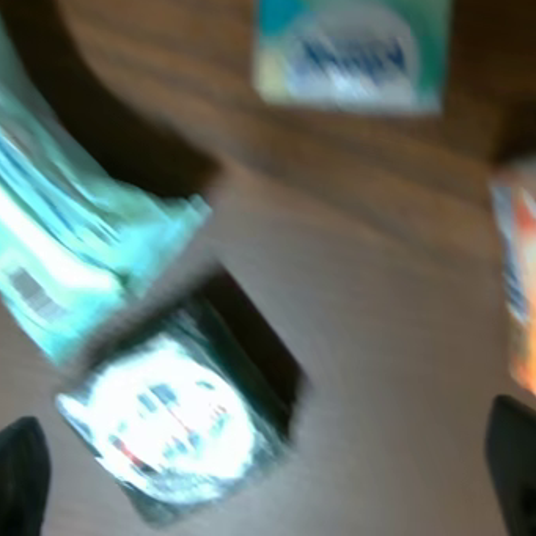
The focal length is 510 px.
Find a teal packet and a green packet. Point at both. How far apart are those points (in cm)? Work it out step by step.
Teal packet: pixel (351, 40), depth ~ 13.3 cm
Green packet: pixel (68, 236), depth ~ 14.9 cm
Gap in the image plane ~ 9.5 cm
Depth gap = 14.9 - 13.3 = 1.6 cm
Total distance = sqrt(gap in the image plane**2 + depth gap**2) = sqrt(9.5**2 + 1.6**2) = 9.6 cm
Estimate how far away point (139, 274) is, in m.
0.163
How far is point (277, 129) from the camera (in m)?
0.171
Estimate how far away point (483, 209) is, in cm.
17.0
